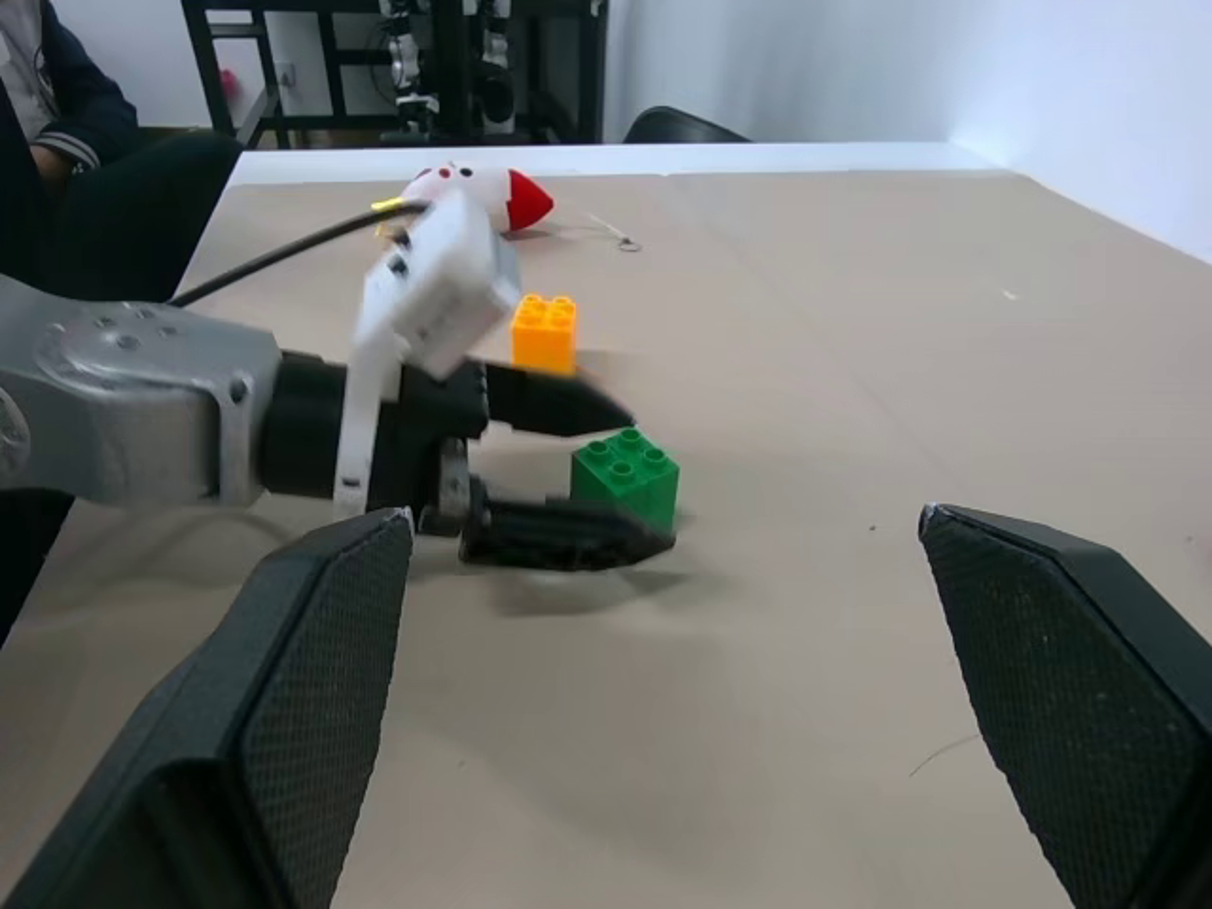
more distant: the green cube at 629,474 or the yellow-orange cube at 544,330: yellow-orange cube
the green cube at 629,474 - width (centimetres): 4.2
